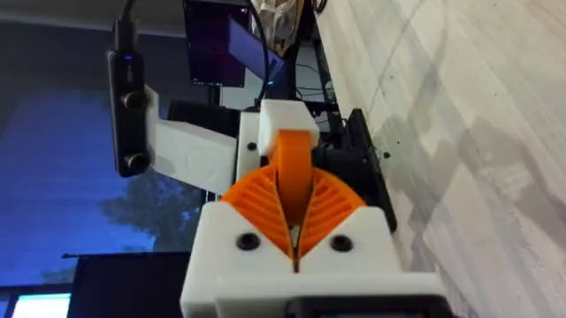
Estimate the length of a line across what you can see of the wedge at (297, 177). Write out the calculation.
Actual size ≈ 2.0 cm
Endpoints: (276, 179), (313, 176)
Size in the image = √((313 − 276)² + (179 − 176)²) = 37 px
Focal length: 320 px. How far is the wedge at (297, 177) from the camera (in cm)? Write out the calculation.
Distance = focal length × actual size ÷ size in the image = 320 × 2.0 ÷ 37 = 17.3 cm
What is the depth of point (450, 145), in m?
0.303
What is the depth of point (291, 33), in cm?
137.2
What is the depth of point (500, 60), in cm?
25.2
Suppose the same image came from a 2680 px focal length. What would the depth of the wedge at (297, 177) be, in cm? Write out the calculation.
Distance = focal length × actual size ÷ size in the image = 2680 × 2.0 ÷ 37 = 144.9 cm
